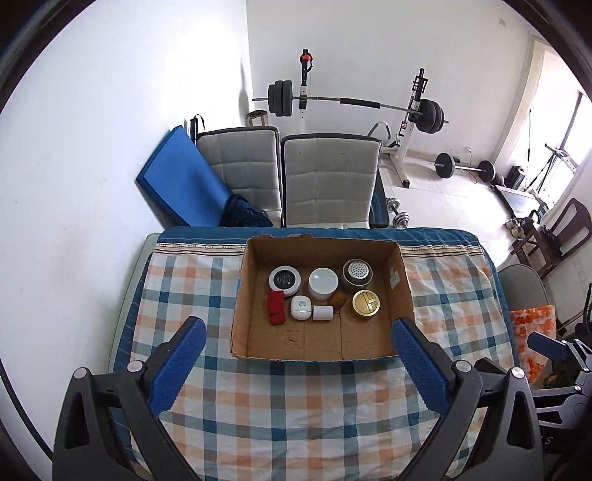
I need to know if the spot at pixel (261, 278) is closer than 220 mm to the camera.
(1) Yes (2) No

2

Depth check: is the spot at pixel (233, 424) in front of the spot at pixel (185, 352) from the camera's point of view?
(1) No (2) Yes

1

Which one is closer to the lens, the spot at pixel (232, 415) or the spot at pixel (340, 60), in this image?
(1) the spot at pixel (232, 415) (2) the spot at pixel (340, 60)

1

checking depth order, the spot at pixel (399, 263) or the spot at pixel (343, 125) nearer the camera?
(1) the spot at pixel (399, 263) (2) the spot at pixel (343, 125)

1

